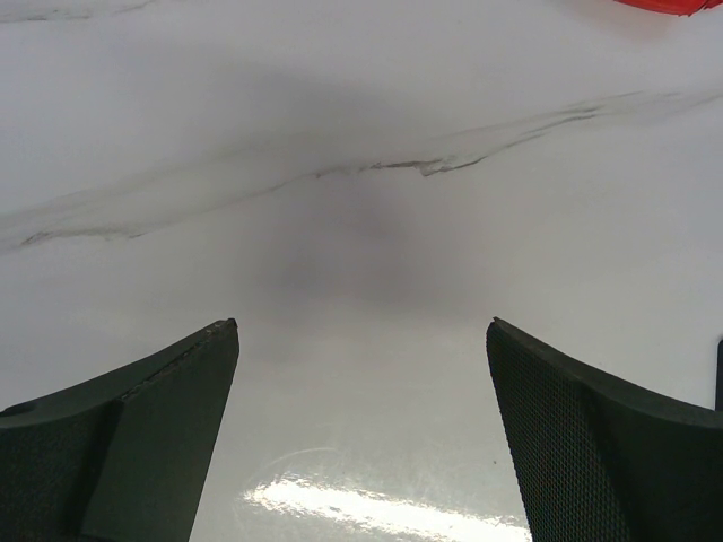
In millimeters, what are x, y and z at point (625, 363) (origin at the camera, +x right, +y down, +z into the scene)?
(128, 44, 213)

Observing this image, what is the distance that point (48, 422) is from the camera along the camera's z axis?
65mm

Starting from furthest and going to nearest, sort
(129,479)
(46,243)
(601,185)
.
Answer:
(601,185), (46,243), (129,479)

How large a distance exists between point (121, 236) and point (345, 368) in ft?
0.373

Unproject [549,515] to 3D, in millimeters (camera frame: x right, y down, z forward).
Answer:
(43, 55, 100)

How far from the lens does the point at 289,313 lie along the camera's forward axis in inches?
7.78

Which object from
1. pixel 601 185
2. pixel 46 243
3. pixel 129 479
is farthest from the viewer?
pixel 601 185

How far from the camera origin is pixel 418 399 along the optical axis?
0.203 metres

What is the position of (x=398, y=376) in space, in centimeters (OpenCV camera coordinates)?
(1.7, 4.7, 20.2)

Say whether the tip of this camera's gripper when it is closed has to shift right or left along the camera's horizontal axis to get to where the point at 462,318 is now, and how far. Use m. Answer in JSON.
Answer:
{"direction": "right", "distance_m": 0.053}

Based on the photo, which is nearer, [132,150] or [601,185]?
[132,150]

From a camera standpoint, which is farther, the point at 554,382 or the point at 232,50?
the point at 232,50

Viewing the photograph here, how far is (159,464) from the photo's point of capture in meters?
0.097

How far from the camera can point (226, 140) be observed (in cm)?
19.6

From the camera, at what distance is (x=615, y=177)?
21.4 centimetres

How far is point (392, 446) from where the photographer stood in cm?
20.1

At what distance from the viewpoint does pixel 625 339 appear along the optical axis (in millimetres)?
213

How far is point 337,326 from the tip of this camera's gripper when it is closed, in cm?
5.0

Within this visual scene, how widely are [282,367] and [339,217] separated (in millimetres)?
72

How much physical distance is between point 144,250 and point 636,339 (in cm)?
23.4

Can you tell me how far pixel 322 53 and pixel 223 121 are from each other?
55 mm

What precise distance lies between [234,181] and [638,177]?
0.636 ft

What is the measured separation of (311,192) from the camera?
0.199 metres

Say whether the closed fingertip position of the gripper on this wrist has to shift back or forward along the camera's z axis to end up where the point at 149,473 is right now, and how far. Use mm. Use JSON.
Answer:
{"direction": "back", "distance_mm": 57}

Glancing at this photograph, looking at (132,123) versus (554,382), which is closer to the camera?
(554,382)

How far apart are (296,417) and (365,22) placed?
0.183 metres

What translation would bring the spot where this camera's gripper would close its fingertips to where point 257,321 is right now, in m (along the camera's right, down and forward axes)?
(-0.040, 0.004, 0.046)
